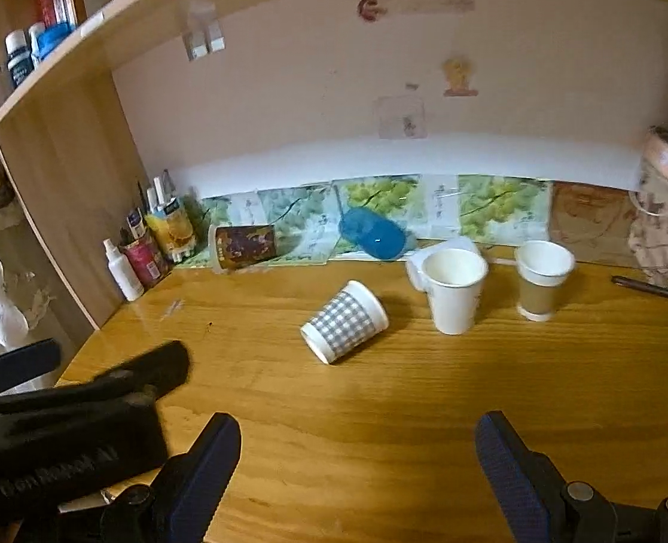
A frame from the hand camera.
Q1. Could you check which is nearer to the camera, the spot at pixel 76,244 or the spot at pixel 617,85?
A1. the spot at pixel 617,85

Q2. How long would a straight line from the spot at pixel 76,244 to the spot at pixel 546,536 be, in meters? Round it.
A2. 0.73 m

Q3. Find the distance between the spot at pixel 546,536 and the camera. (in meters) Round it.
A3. 0.05 m

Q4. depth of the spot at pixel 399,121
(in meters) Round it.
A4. 0.53 m

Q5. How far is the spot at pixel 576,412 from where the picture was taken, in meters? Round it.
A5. 0.29 m

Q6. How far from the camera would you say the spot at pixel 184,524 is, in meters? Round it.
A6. 0.07 m

